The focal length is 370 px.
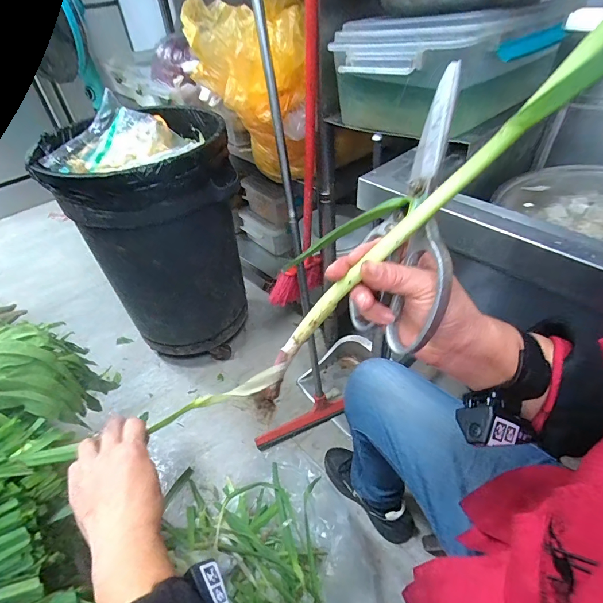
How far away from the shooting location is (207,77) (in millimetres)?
804

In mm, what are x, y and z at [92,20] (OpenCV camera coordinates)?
(-1073, -1443, 1905)

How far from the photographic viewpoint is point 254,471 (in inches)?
37.84

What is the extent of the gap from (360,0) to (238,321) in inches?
38.54

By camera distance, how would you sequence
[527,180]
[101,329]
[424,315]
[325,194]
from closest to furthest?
[424,315]
[527,180]
[325,194]
[101,329]

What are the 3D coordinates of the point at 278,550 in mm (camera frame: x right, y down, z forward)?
(-50, 552, 821)

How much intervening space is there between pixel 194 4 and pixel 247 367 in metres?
1.026

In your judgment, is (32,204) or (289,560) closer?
(289,560)

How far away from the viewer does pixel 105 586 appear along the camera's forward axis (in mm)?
285

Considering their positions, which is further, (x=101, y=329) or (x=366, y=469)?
(x=101, y=329)

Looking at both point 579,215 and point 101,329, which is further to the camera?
point 101,329

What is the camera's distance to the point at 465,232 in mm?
478

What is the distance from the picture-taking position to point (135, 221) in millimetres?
885

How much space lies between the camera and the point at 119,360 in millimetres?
1385

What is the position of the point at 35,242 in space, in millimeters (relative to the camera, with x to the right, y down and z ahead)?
(-1449, -324, 2017)

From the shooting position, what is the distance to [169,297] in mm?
1071

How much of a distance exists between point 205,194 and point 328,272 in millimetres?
723

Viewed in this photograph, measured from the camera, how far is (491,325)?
0.297 metres

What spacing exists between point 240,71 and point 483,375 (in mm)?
722

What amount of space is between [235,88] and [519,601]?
34.69 inches

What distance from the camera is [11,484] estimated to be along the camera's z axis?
419mm

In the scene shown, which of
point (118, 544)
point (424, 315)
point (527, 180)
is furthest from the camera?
point (527, 180)

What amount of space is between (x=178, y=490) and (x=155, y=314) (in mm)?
508
